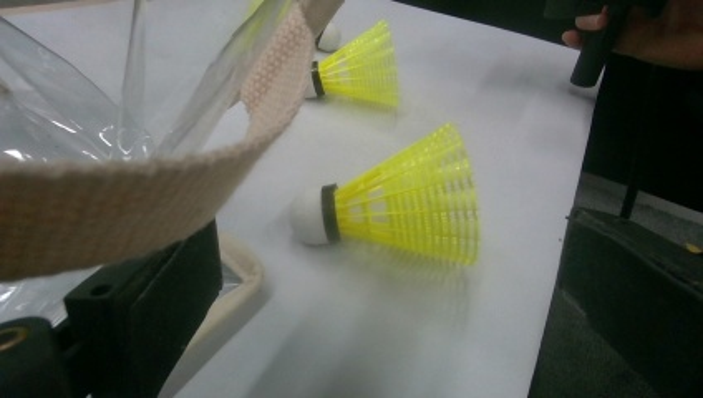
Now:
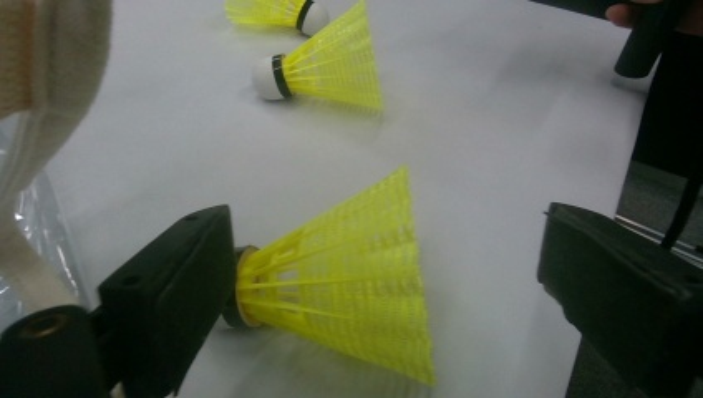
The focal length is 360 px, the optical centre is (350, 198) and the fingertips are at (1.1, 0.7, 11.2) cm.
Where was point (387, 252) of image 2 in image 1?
[450, 166]
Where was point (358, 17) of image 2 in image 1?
[383, 32]
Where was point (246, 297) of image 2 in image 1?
[341, 215]
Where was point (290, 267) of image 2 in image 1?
[377, 187]
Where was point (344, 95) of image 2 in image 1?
[368, 93]
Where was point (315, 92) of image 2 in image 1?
[344, 91]
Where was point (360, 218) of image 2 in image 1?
[427, 151]
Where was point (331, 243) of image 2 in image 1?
[408, 167]
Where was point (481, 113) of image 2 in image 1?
[472, 110]
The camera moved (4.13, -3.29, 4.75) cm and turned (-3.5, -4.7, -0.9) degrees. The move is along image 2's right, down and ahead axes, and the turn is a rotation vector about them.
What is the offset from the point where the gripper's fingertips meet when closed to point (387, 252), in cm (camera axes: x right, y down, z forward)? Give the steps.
Same point in image 1: (450, 166)
Lens distortion: small
Without the rotation = (450, 166) rotated by (3.5, 4.7, 0.9) degrees = (484, 144)
Parallax in y = 144 - 252 = -108 px
Pixels from centre = 144 - 198 = -54 px
Depth = (focal length * move down - pixels from centre * move ahead) / parallax = (360 * (-3.29) - (-54) * 4.75) / (-108) = (-1184.4 - (-256.5)) / (-108) = -927.9 / (-108) = 8.6 cm
Right of the camera = (x - centre x) * depth / focal length = (387 - 350) * 8.6 / 360 = 0.9 cm
Down from the camera = (y - centre y) * depth / focal length = (252 - 198) * 8.6 / 360 = 1.3 cm
Offset = (right, down, depth) - fingertips = (0.9, 1.3, 8.6) - (1.1, 0.7, 11.2) = (-0.2, 0.6, -2.6) cm
Between the fingers? maybe
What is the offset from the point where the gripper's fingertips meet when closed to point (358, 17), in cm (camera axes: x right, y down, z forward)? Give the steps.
Same point in image 1: (383, 32)
Lens distortion: small
Without the rotation = (383, 32) rotated by (3.5, 4.7, 0.9) degrees = (417, 3)
Parallax in x = 417 - 358 = 59 px
Pixels from centre = 417 - 350 = 67 px
Depth = (focal length * move right - pixels from centre * move ahead) / parallax = (360 * 4.13 - 67 * 4.75) / 59 = (1486.8 - 318.25) / 59 = 1168.55 / 59 = 19.8 cm
Right of the camera = (x - centre x) * depth / focal length = (358 - 350) * 19.8 / 360 = 0.4 cm
Down from the camera = (y - centre y) * depth / focal length = (17 - 198) * 19.8 / 360 = -10.0 cm
Offset = (right, down, depth) - fingertips = (0.4, -10.0, 19.8) - (1.1, 0.7, 11.2) = (-0.7, -10.7, 8.6) cm
Between the fingers? no
